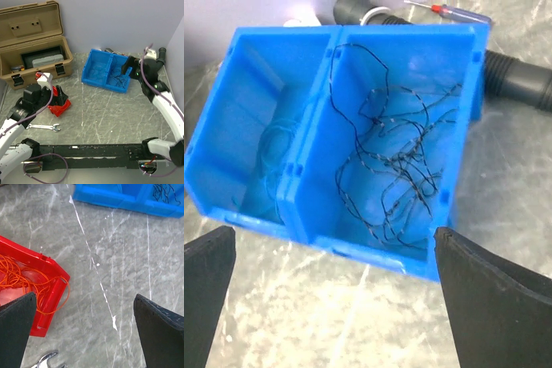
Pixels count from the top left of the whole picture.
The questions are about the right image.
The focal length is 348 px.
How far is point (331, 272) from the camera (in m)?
0.419
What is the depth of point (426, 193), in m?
0.403
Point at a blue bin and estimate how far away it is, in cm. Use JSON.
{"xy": [209, 152], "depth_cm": 42.2}
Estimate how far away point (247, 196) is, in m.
0.491
